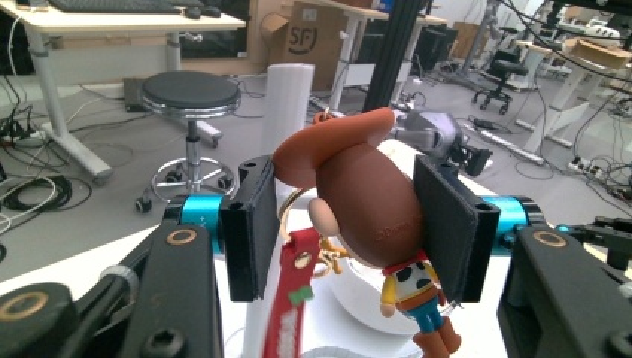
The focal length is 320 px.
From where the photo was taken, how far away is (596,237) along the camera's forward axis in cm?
36.3

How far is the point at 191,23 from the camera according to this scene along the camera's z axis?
4.141 feet

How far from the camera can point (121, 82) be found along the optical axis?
6.917 feet

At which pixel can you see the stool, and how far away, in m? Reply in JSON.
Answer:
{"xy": [190, 93], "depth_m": 1.001}

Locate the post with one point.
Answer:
(288, 96)

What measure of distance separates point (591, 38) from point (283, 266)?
274.1 centimetres

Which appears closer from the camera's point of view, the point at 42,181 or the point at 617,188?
the point at 42,181

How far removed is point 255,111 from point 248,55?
71.4 centimetres

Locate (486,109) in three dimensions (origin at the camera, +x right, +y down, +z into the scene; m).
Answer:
(1.674, -0.683, 3.166)

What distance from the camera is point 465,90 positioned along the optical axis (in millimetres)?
3594

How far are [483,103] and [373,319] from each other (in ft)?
11.073

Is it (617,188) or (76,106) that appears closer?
(76,106)

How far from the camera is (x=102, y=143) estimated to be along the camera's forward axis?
157.3 centimetres

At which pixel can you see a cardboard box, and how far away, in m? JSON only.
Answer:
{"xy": [298, 35], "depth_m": 2.343}

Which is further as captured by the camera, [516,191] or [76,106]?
[516,191]

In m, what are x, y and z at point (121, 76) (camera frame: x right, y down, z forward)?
(-0.942, -0.494, 1.553)

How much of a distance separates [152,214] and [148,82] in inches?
20.64

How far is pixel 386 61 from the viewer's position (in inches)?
31.27

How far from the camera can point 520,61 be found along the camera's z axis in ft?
10.827

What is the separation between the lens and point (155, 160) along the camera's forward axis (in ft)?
5.075
